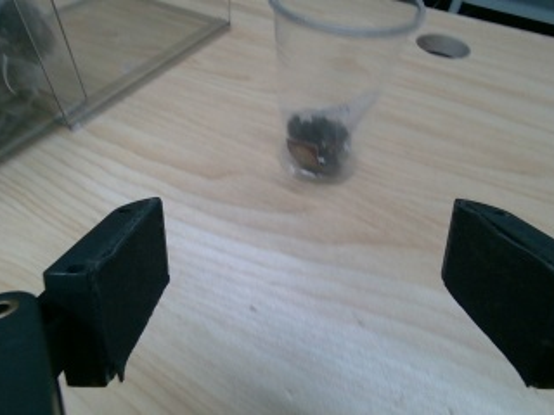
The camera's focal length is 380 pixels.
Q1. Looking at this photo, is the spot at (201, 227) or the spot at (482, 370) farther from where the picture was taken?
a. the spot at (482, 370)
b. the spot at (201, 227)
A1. b.

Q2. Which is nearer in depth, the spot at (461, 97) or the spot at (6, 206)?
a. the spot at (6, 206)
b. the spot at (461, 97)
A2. a.

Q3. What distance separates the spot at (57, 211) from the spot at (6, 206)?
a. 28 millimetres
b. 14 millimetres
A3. a.

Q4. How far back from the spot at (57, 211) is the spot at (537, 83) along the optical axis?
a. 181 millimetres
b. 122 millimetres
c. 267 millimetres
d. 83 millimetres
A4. b.

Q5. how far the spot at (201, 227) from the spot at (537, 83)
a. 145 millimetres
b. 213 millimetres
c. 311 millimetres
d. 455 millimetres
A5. c.

